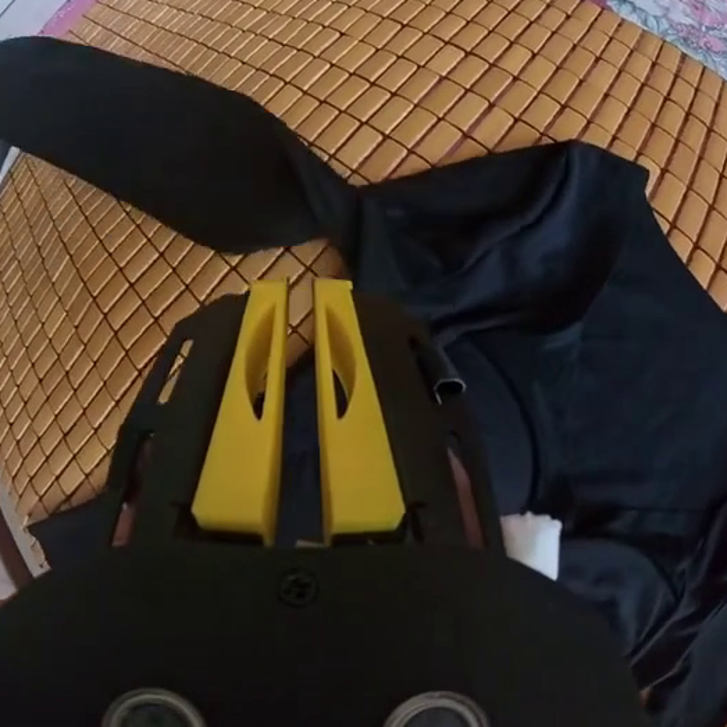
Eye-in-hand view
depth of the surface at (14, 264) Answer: 15.3 in
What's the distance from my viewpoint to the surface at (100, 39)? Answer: 15.7 in
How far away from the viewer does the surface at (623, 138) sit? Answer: 10.3 in
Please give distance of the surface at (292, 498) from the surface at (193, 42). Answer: 21.3 in
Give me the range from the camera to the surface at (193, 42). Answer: 13.8 in
